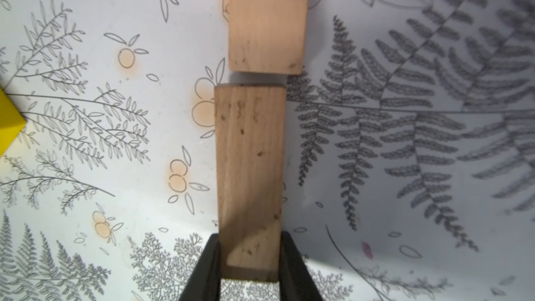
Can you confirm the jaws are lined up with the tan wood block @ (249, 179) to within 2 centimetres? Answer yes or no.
No.

